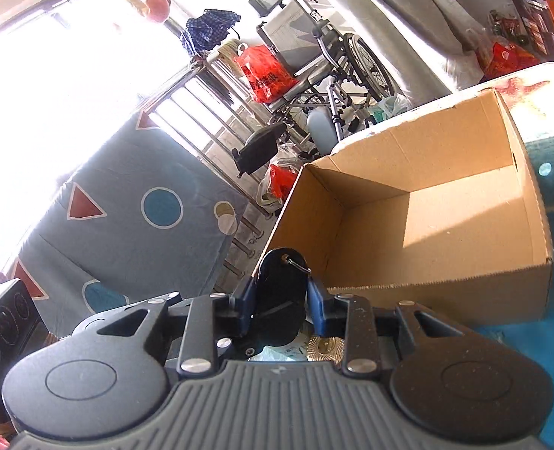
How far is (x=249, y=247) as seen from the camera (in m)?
1.74

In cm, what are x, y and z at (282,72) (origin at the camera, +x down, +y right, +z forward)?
(-81.9, 3.0, 135.6)

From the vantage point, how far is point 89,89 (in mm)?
1349

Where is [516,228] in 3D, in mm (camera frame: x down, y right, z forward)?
(7, 267, 231)

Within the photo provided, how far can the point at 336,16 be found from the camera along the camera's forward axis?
1.35 meters

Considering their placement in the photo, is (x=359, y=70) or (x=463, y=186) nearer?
(x=463, y=186)

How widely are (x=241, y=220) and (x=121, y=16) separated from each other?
1.41m

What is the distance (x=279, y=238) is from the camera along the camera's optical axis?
37.9 centimetres

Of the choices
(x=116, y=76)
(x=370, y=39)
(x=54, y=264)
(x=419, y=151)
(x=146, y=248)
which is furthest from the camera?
(x=116, y=76)

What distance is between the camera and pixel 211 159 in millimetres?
1663

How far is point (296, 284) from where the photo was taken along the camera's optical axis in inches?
5.39

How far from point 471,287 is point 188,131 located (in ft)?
5.58

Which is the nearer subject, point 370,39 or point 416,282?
point 416,282

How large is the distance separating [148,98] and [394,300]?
5.583 feet

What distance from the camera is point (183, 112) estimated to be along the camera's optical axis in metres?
1.57

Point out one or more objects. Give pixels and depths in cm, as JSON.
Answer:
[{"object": "box", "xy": [445, 289], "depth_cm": 17.2}, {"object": "patterned blue cloth", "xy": [144, 232], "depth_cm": 125.1}, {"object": "black key fob", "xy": [281, 285], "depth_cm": 13.6}, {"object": "gold ribbed lid", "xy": [326, 347], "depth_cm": 28.4}]

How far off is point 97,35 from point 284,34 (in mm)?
1317

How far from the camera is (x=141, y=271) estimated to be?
1202 millimetres
